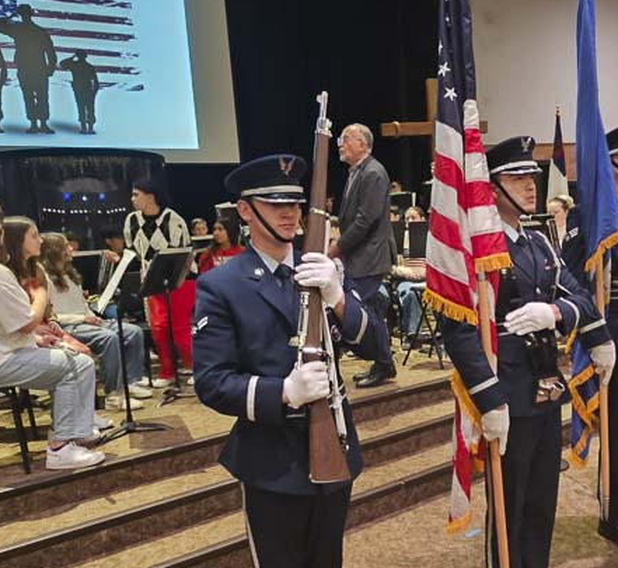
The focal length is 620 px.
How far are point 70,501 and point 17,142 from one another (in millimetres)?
5272

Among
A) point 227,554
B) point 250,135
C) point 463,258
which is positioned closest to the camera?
point 463,258

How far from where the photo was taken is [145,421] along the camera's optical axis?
429cm

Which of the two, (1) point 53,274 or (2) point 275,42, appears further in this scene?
(2) point 275,42

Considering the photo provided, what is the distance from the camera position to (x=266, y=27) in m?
9.87

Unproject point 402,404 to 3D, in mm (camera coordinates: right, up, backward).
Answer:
(701, -906, -4667)

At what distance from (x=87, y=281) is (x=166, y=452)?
2.31 metres

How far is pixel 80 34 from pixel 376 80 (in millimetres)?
5444

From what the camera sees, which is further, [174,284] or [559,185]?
[559,185]

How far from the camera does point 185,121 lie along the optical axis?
28.0 ft

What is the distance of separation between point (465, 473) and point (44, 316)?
9.18ft

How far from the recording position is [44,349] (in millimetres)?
3509

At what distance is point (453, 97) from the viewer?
2.44m

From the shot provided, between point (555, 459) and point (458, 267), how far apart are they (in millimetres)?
872

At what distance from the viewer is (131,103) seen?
26.1 feet

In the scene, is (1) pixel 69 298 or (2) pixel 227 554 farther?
(1) pixel 69 298

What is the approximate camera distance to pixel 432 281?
93.9 inches

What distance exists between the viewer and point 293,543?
191 cm

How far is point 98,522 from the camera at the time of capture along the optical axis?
302 centimetres

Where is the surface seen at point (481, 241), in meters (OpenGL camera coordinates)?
(0.64, 0.16, -2.34)

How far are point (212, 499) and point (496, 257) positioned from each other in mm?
2072

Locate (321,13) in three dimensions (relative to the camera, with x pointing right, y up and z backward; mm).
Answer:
(202, 4528, -10495)

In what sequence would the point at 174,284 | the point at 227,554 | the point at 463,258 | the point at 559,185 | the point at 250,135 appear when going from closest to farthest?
the point at 463,258
the point at 227,554
the point at 174,284
the point at 559,185
the point at 250,135
